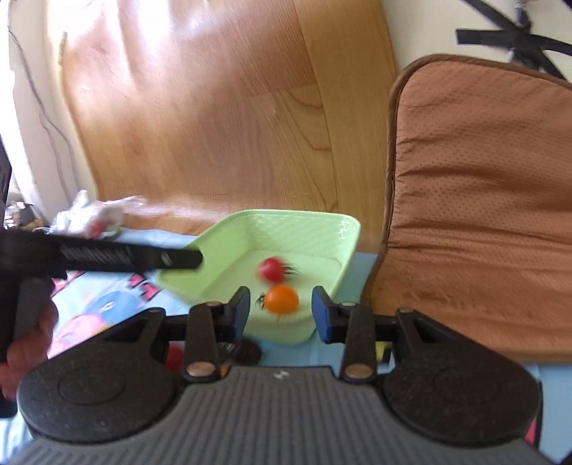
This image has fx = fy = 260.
Point [293, 320] has a depth from the camera of 6.5 in.
A straight line from point [326, 285] to point [499, 239] would be 8.3 in long.
In the comparison between point [326, 285] and point [109, 31], the closer to the camera is point [326, 285].
The image puts point [411, 256] at a depth of 10.5 in.
